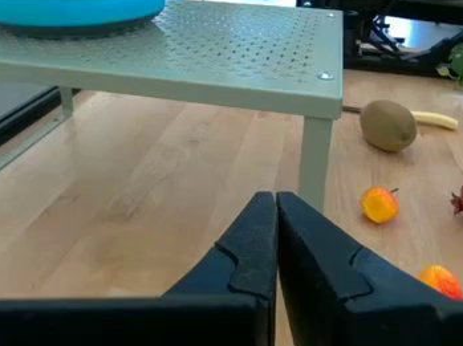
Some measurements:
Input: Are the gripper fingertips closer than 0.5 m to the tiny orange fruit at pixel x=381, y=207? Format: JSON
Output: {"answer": true}
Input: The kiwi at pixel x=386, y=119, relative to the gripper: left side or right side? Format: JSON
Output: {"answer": "right"}
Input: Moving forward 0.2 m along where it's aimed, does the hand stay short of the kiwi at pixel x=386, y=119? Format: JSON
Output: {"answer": true}
